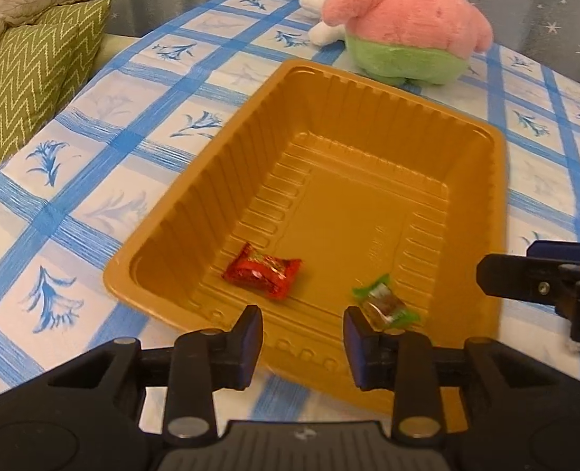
How much distance separates the camera from the spot at [202, 394]?
7.3 cm
Which is nearer in depth, the gold tray near [500, 180] or the spot at [0, 431]?
the spot at [0, 431]
What depth would a depth sensor at the camera report for the spot at [320, 462]?
5.2 cm
Is it the case that the spot at [372, 206] is closer to the camera than the spot at [216, 222]? Return a boolean.
false
Does the gap between the lens and the spot at [297, 276] exceed 20 cm? Return a boolean.
true
Can you tell how far the spot at [442, 234] is from the camera?
31.2 cm
